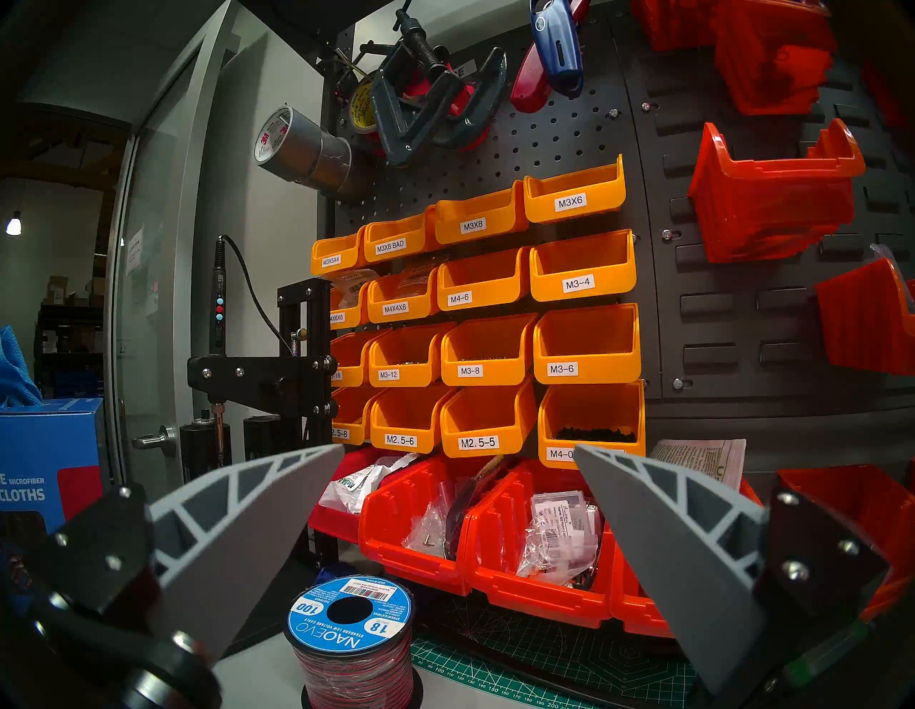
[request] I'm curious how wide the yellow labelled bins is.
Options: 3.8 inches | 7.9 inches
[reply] 3.8 inches
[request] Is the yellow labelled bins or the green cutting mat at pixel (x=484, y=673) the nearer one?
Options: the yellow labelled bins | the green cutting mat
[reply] the green cutting mat
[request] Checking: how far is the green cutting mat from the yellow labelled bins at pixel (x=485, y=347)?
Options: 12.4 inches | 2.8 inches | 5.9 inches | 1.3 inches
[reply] 12.4 inches
